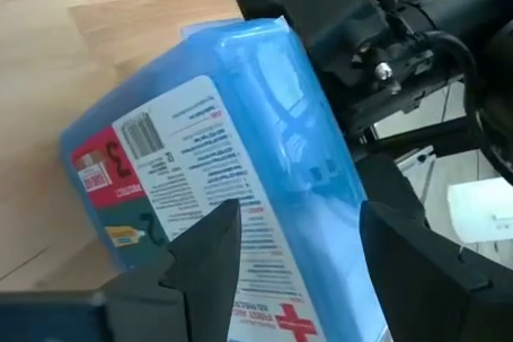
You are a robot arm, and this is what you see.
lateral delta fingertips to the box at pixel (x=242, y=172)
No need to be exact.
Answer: 2 cm left
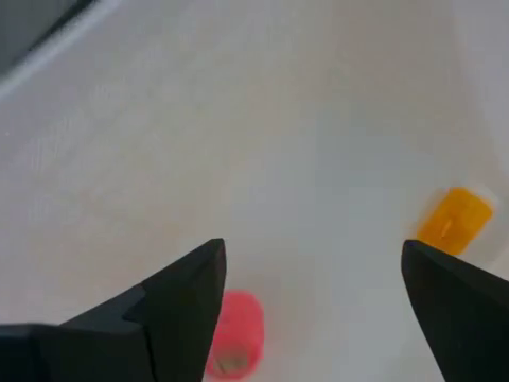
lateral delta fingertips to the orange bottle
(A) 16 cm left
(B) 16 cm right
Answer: (B) 16 cm right
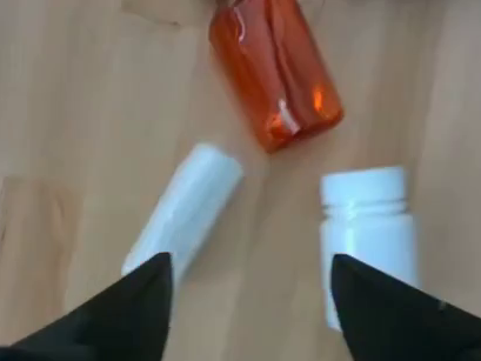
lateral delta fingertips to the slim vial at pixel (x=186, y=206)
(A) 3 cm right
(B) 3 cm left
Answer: (B) 3 cm left
